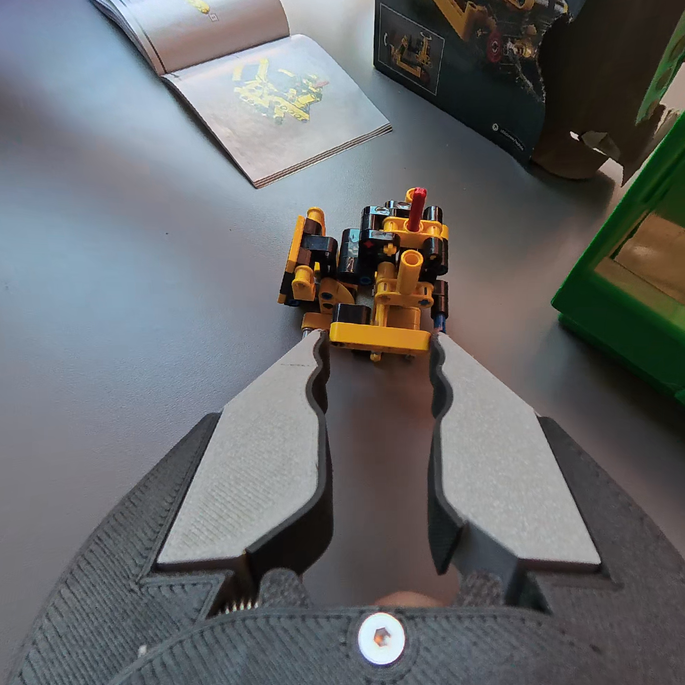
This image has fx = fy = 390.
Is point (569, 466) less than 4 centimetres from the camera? no
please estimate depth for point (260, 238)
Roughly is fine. 22 centimetres
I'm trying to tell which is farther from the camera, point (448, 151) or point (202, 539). point (448, 151)
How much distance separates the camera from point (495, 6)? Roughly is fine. 21 centimetres
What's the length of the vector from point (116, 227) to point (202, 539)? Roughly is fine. 20 centimetres
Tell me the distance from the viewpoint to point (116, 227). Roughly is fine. 22 centimetres
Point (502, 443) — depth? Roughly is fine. 8 centimetres
